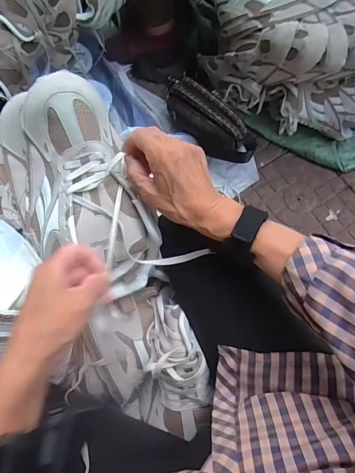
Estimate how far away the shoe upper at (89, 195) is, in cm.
38.7
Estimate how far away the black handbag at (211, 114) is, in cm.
83.4
